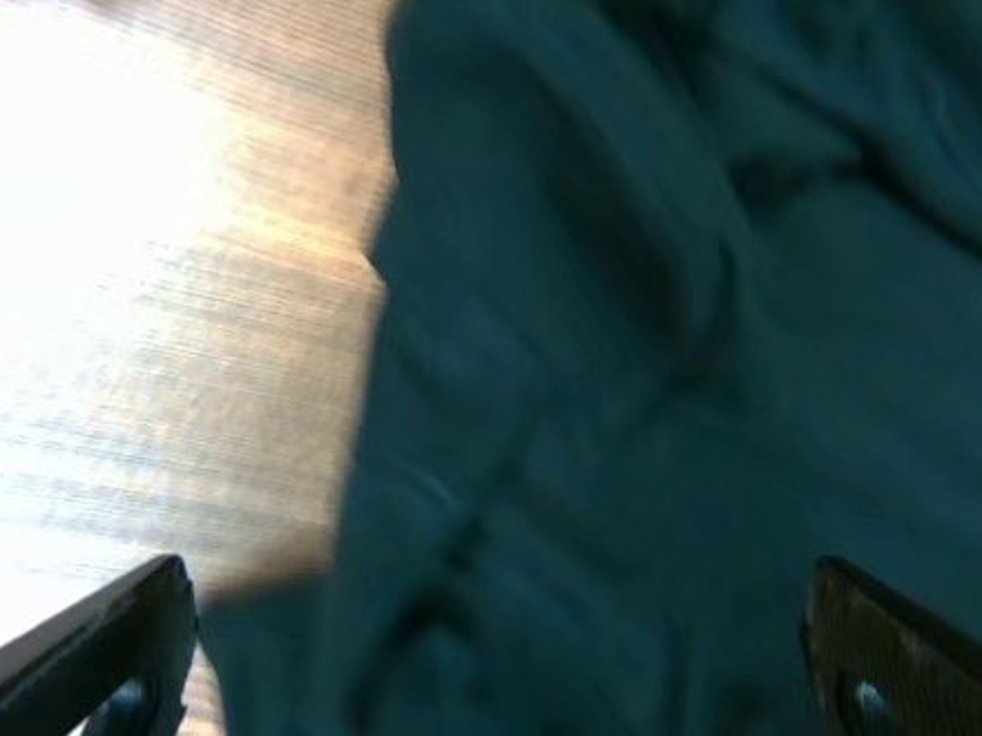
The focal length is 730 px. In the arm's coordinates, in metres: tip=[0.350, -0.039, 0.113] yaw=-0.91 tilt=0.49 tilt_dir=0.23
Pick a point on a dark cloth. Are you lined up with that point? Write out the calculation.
Dark cloth: pixel (800, 255)
Spot straight below the gripper: (410, 440)
Gap right in the image: about 0.131 m
Gap up in the image: about 0.060 m
Image right, in the arm's axes = (cos(yaw), sin(yaw)) = (cos(-0.91), sin(-0.91)) = (0.614, -0.790)
Image up, in the arm's axes = (-sin(yaw), cos(yaw)) = (0.790, 0.614)
Move = gap right * image right + gap up * image up = 0.131 * (0.614, -0.790) + 0.060 * (0.790, 0.614) = (0.128, -0.067) m
New position = tip + move = (0.350, -0.039) + (0.128, -0.067) = (0.478, -0.106) m
Distance to move = sqrt(0.128^2 + (-0.067)^2) = 0.144 m
Lined up (within 0.02 m)? 0.144 >= 0.02, so no
